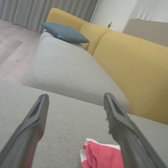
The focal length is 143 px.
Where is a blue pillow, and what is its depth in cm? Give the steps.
Pixel: (64, 33)
Edge pixels: (40, 24), (89, 42)
Apparent size = √((89 − 40)² + (42 − 24)²) = 52 px
Real size ≈ 65.2 cm
Distance from the camera = focal length × real size / apparent size = 143 × 65.2 / 52 = 179.3 cm
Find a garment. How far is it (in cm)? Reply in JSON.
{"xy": [103, 164], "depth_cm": 22.4}
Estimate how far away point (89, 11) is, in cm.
350.8
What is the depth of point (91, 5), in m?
3.458
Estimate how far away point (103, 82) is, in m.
0.791
